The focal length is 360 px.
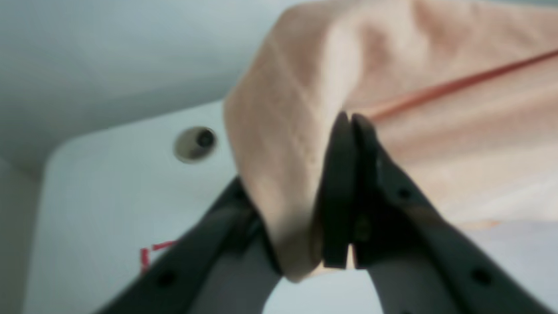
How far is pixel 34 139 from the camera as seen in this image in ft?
2.064

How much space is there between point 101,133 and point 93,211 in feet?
0.429

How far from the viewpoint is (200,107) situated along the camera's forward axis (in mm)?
581

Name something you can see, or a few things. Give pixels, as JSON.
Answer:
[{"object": "T-shirt", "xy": [494, 103]}]

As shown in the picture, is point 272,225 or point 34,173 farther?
point 34,173

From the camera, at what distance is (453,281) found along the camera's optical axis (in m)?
0.057

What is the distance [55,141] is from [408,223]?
0.683 m

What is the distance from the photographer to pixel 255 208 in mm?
91

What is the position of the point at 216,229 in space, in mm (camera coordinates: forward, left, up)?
(80, 13, -15)

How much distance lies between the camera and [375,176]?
0.092 meters

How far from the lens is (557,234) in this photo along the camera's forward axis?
365 mm

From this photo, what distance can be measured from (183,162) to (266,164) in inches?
17.97

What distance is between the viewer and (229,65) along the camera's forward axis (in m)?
0.563

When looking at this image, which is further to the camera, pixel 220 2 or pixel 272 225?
pixel 220 2

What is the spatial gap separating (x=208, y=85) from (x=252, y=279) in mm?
535

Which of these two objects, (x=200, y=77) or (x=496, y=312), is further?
(x=200, y=77)

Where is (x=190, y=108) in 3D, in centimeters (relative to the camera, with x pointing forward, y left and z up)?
(58.5, 13.4, 7.5)

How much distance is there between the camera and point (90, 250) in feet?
1.621
